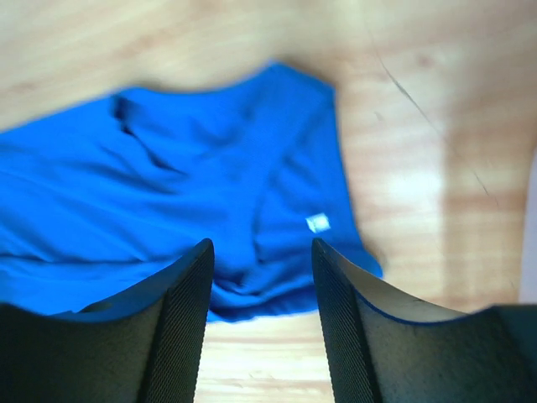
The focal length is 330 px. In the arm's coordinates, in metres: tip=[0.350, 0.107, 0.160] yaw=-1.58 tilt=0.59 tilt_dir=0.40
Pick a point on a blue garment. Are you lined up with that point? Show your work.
Blue garment: at (114, 182)
Spot straight below the gripper: (306, 172)
Gap right in the image ≈ -0.192 m
Gap up in the image ≈ -0.020 m
Image right, in the arm's axes = (cos(yaw), sin(yaw)) = (cos(-1.58), sin(-1.58)) = (-0.009, -1.000)
Image up, in the arm's axes = (-sin(yaw), cos(yaw)) = (1.000, -0.009)
Move = gap right · image right + gap up · image up = -0.192 · (-0.009, -1.000) + (-0.020) · (1.000, -0.009) = (-0.018, 0.192) m
Goal = tip + move = (0.350, 0.107) + (-0.018, 0.192) = (0.332, 0.299) m
Length of the move = √((-0.018)² + 0.192²) = 0.193 m
Lined up (within 0.02 m)? 0.193 ≥ 0.02, so no
